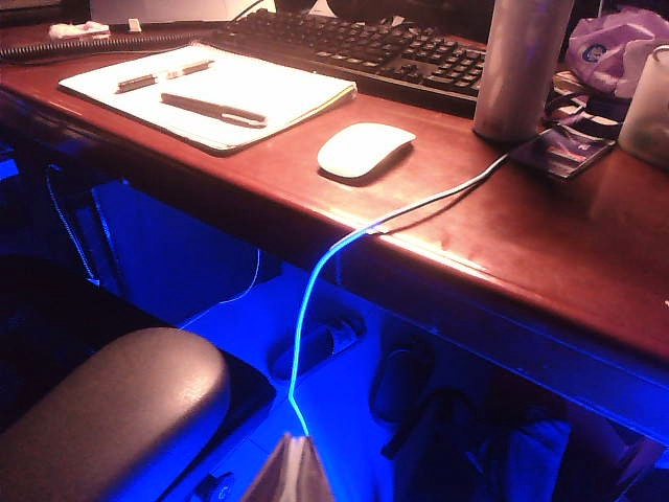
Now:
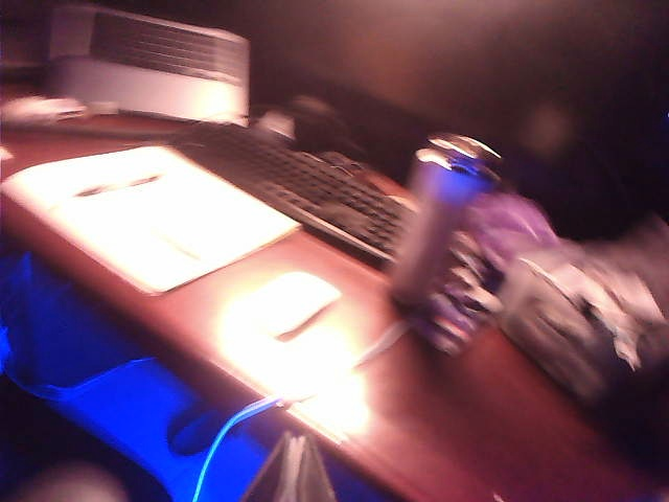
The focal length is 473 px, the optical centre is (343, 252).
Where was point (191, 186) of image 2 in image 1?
[237, 69]
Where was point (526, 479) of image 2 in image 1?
out of view
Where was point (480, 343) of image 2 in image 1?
[603, 165]
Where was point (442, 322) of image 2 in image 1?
[550, 151]
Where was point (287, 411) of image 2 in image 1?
[381, 245]
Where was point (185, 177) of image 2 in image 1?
[229, 62]
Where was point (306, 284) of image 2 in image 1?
[379, 131]
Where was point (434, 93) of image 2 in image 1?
out of view
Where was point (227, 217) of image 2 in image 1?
[279, 87]
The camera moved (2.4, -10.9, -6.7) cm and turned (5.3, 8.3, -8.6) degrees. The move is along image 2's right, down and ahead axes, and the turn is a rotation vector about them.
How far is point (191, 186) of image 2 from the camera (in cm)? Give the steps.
Same point in image 1: (237, 69)
Lens distortion: small
Without the rotation = (237, 69) rotated by (-5.3, -8.3, 8.6) degrees = (193, 93)
Shift in y = 93 − 186 = -93 px
Pixels from centre = 93 − 252 = -159 px
Depth = (focal length × move down − pixels from centre × move ahead) ÷ shift = (473 × (-10.9) − (-159) × (-6.7)) ÷ (-93) = (-5155.7 − 1065.3) ÷ (-93) = -6221 ÷ (-93) = 66.9 cm
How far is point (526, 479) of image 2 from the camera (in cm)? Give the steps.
Same point in image 1: out of view, so can't triangulate
Estimated depth ≈ 39.6 cm
